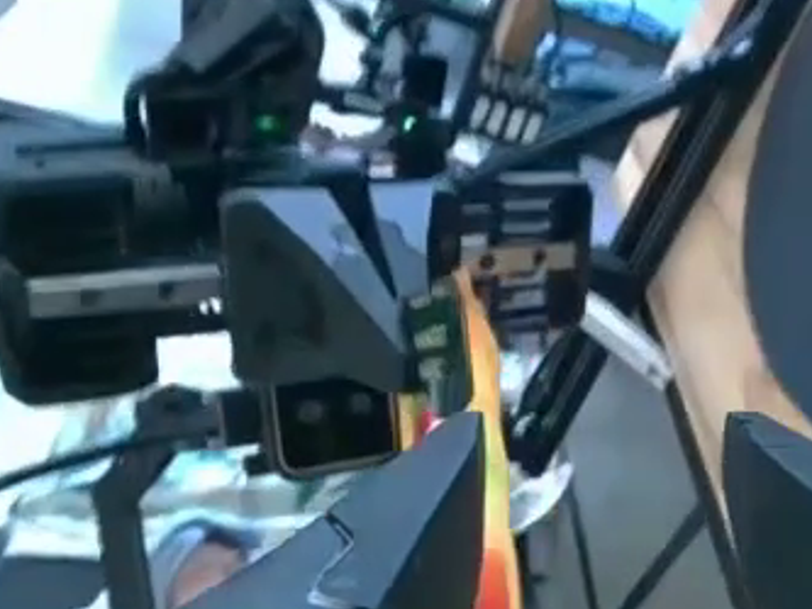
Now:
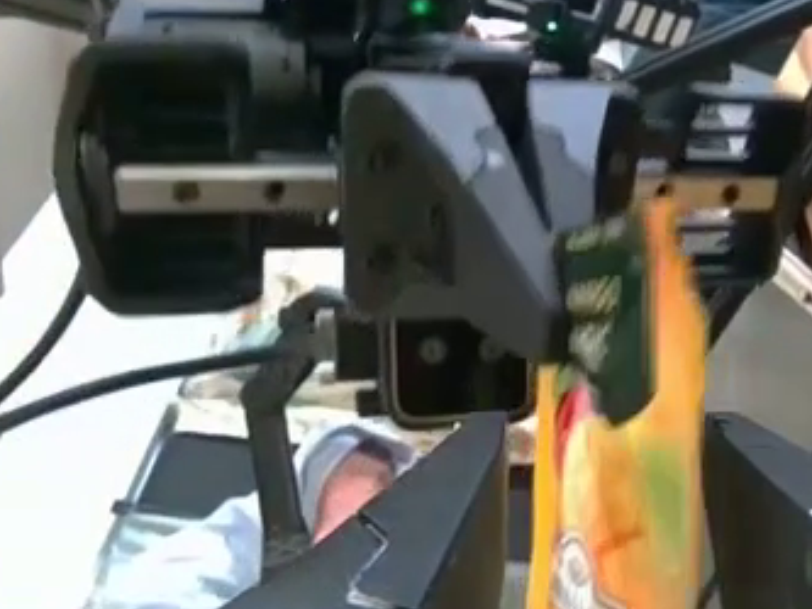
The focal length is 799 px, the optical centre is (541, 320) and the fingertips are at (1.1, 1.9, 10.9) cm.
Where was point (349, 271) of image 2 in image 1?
[237, 347]
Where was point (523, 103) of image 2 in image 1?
[366, 203]
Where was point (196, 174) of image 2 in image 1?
[97, 281]
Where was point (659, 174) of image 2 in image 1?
[481, 247]
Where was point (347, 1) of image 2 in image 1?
[199, 123]
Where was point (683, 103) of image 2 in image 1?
[494, 190]
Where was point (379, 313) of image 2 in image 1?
[261, 381]
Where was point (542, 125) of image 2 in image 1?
[383, 219]
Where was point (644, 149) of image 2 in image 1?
[466, 229]
